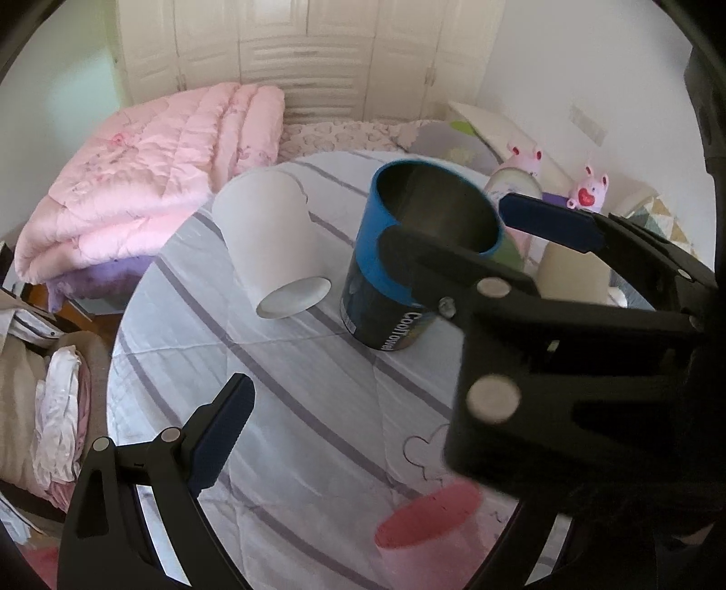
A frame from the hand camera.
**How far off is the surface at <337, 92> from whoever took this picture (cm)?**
139.6 centimetres

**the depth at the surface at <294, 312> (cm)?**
19.4 centimetres

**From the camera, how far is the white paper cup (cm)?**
15.8 centimetres

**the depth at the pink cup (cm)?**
12.5 centimetres

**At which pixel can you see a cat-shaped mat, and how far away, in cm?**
I don't see any cat-shaped mat in this image.

